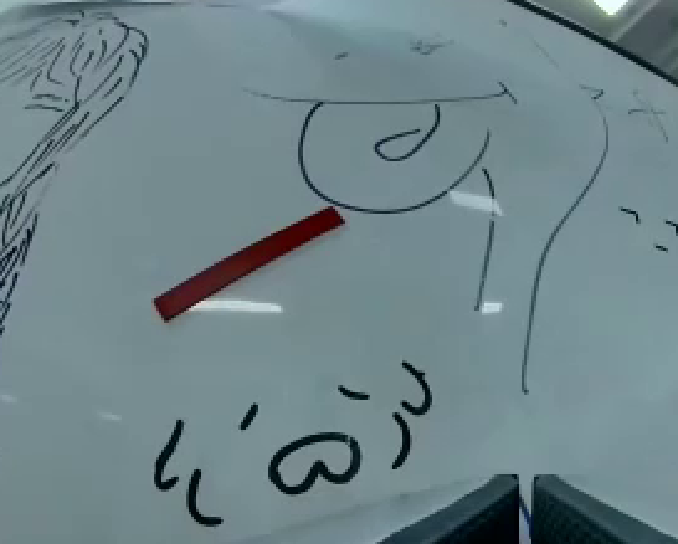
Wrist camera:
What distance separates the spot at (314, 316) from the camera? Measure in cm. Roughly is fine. 15cm from the camera.
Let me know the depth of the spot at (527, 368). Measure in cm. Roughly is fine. 14cm.
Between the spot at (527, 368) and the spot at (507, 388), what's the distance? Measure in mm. approx 14mm
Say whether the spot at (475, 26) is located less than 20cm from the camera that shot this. No
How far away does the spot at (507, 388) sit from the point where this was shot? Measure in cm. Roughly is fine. Looks like 13cm.
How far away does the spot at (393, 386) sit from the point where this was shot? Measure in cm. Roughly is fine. Depth: 13cm.
